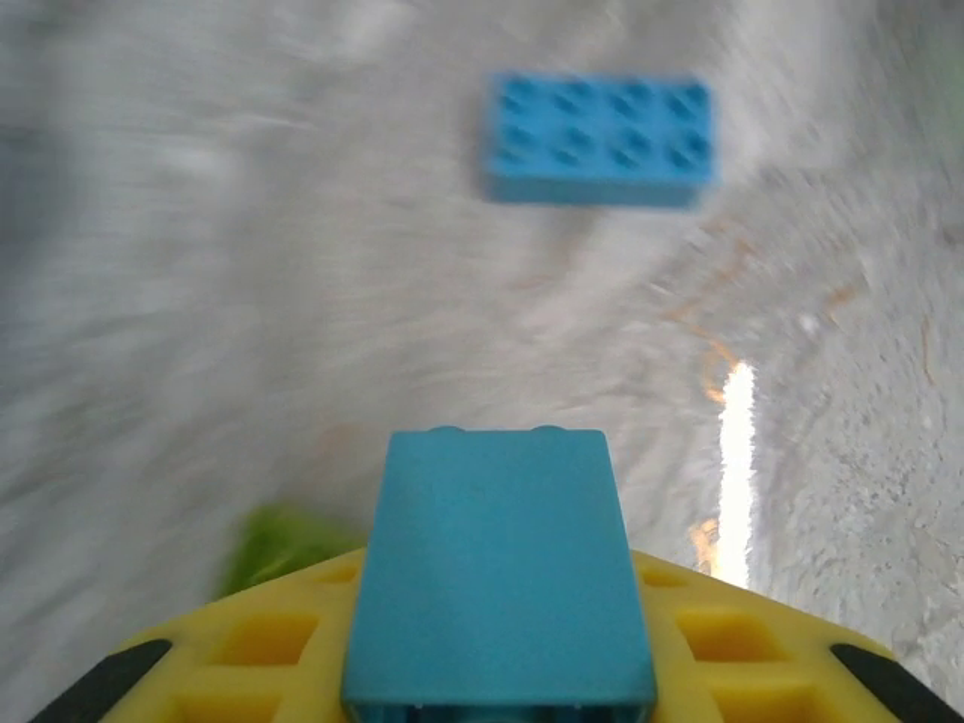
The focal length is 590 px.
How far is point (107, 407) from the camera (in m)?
0.172
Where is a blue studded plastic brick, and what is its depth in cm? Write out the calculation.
Position in the image: (591, 142)
Opposite edges: (490, 137), (713, 144)
Size in the image = √((713 - 490)² + (144 - 137)²) = 223 px
Physical size ≈ 6.1 cm
Depth = focal length · physical size / size in the image = 590 · 6.1 / 223 = 16.1 cm
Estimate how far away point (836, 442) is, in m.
0.167
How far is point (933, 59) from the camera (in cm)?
18.9
